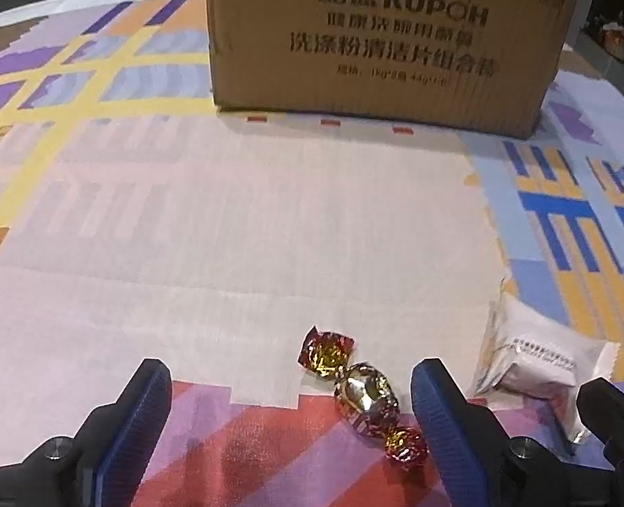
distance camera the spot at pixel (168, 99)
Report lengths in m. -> 0.29 m
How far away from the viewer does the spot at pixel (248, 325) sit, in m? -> 0.17 m
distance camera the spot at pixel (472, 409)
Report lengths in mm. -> 91 mm
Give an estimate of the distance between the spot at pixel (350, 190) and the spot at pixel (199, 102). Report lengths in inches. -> 5 in
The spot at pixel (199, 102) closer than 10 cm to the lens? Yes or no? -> No
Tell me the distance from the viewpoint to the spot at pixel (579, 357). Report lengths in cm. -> 14 cm
